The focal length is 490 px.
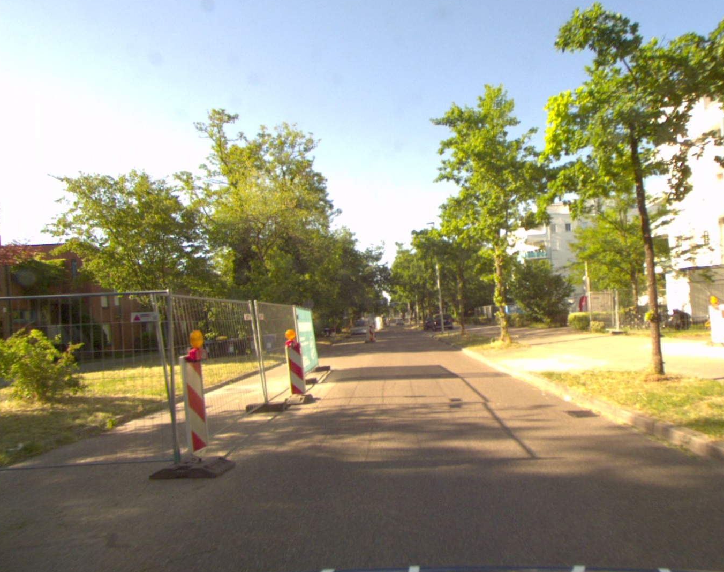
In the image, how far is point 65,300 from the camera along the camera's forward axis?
121 ft

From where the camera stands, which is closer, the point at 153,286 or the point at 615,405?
the point at 615,405

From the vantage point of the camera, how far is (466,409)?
26.9 ft

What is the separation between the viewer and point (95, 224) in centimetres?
2426

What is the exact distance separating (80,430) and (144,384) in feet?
24.0

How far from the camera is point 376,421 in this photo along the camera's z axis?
785 centimetres

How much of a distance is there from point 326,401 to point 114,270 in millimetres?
18806

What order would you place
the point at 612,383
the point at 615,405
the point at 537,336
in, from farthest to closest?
1. the point at 537,336
2. the point at 612,383
3. the point at 615,405

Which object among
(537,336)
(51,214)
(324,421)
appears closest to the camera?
(324,421)

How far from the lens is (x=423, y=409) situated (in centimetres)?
840

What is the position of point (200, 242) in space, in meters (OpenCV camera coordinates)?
(-9.37, -2.47, 30.56)

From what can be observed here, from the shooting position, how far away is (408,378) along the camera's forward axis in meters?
12.9

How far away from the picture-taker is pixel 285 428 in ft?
25.8

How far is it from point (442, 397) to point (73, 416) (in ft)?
23.9

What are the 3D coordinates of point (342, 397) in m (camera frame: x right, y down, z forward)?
(-0.37, 2.42, 10.47)

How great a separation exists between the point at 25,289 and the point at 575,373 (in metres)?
34.1

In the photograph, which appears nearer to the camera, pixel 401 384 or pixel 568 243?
pixel 401 384

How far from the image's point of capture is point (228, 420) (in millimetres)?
9049

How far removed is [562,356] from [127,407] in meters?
11.9

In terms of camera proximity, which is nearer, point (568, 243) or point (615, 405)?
point (615, 405)

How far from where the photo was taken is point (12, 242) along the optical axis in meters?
8.79

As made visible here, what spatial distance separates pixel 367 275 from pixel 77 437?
55.3 metres

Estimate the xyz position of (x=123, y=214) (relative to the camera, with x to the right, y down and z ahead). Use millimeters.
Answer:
(-11323, -3332, 25327)
